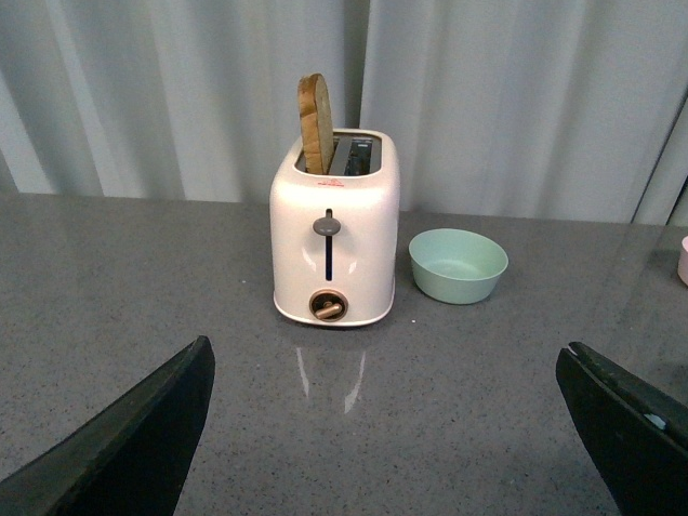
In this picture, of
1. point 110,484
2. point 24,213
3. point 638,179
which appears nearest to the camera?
point 110,484

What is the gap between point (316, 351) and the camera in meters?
0.447

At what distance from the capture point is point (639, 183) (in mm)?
686

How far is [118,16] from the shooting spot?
2.016 ft

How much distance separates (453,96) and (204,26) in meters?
0.371

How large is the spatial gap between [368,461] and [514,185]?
1.784 ft

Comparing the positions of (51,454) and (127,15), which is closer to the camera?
(51,454)

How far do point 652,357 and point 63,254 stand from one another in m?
0.748

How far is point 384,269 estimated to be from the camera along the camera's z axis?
1.421 feet

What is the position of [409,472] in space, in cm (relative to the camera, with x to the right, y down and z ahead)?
(5.1, 16.6, 33.0)

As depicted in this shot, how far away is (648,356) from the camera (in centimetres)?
44.8

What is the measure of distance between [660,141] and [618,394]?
2.396ft

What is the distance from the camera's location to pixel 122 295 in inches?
20.66

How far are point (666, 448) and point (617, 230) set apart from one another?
0.760 metres

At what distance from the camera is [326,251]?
406 millimetres

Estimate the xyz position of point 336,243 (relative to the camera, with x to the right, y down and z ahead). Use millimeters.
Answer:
(-7, -13, 405)

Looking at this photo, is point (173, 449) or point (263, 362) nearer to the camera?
point (173, 449)

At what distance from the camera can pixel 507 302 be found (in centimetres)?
52.8

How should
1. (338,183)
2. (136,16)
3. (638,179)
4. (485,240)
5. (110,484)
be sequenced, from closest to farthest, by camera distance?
(110,484)
(338,183)
(485,240)
(136,16)
(638,179)

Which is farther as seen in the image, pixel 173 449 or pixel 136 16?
pixel 136 16

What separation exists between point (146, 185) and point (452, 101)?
0.543 m

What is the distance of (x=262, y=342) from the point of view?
45.5 cm

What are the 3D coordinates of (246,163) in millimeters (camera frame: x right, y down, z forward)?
(-167, -161, 739)
